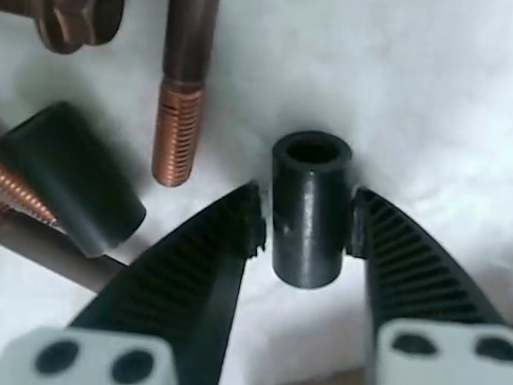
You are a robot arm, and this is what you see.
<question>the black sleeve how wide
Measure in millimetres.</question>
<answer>About 19 mm</answer>
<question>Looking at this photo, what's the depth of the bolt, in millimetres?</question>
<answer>About 99 mm</answer>
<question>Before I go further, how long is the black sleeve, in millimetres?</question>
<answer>About 40 mm</answer>
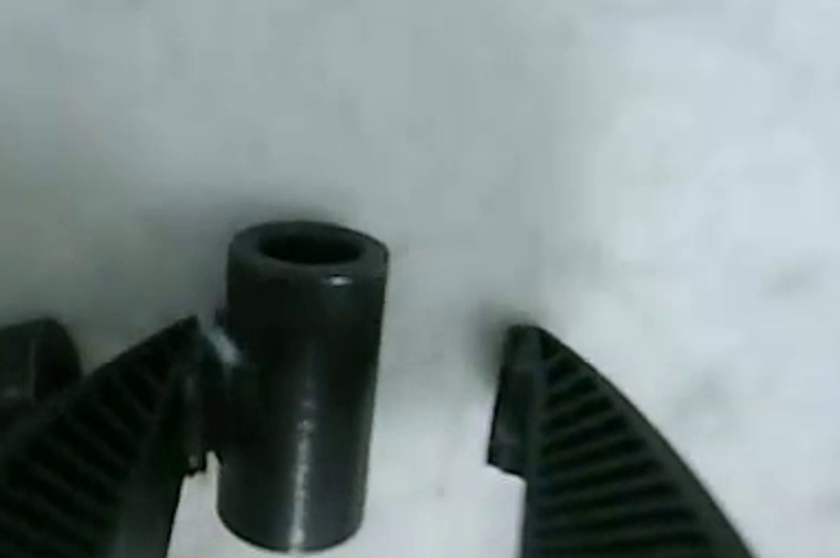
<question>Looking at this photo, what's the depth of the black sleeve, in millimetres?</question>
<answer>About 119 mm</answer>
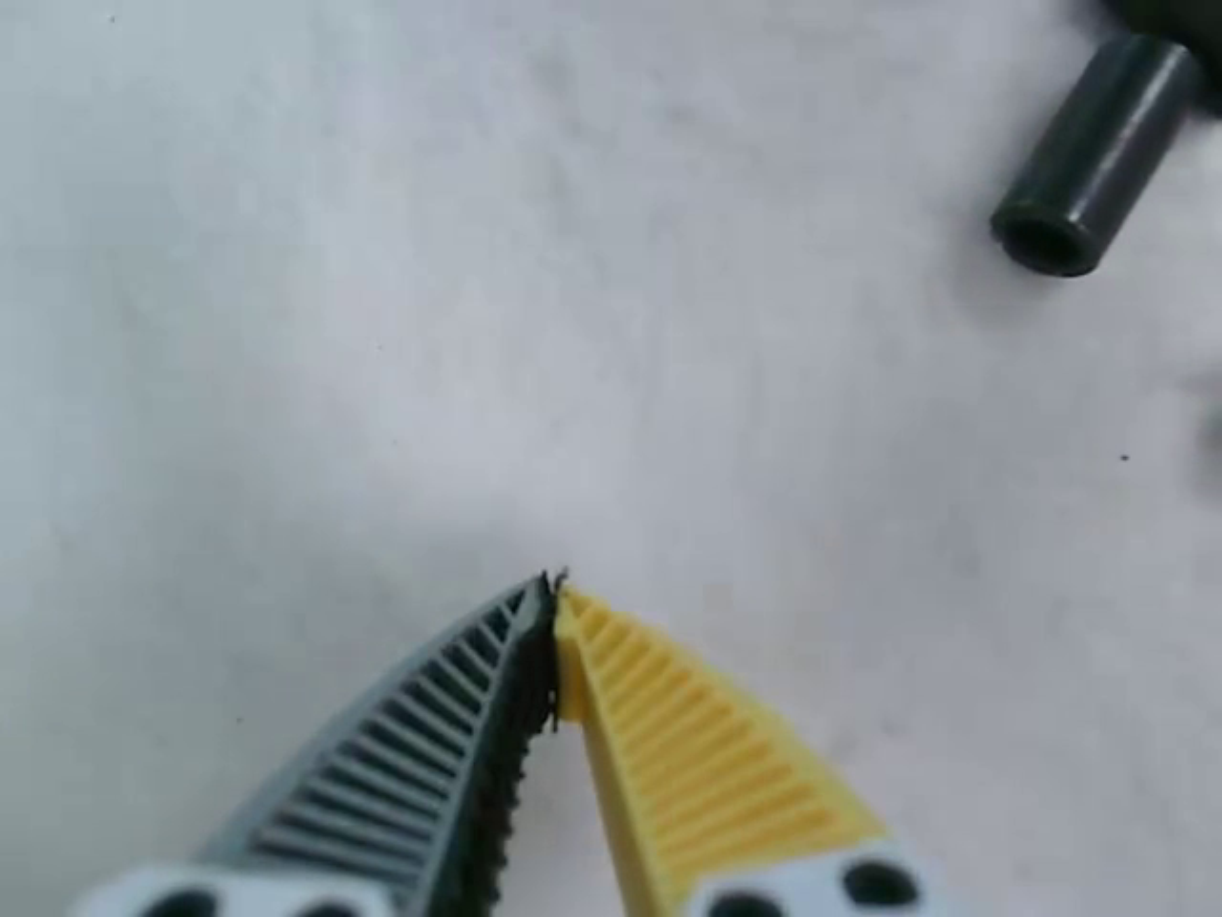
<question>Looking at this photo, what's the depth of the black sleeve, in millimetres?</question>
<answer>About 131 mm</answer>
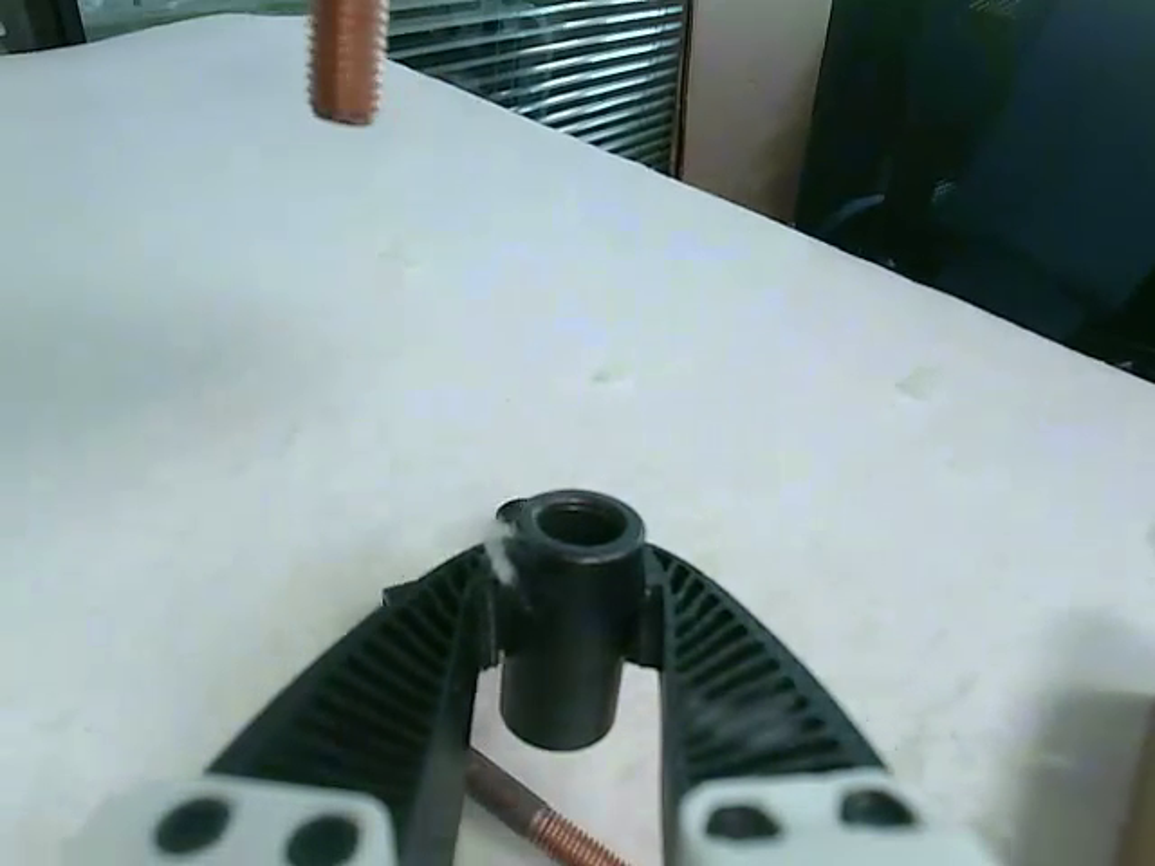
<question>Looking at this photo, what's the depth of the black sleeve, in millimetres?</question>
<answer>About 117 mm</answer>
